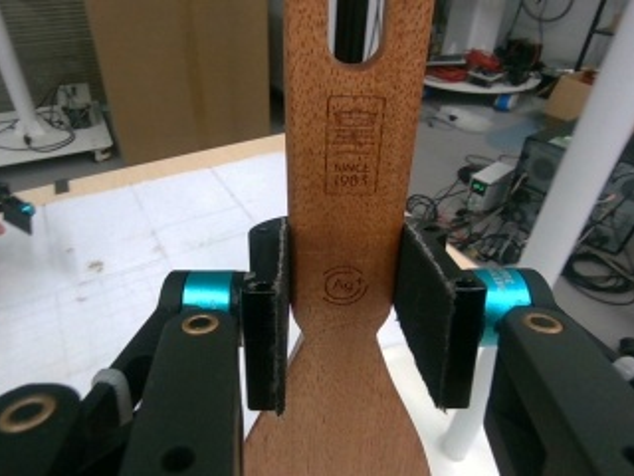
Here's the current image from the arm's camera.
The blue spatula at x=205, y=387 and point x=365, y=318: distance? Can't see any blue spatula
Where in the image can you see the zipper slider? Zipper slider not found
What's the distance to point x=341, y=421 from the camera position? 107 mm
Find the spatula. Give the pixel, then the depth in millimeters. x=345, y=229, 91 mm
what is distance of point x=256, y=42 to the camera 1920 mm
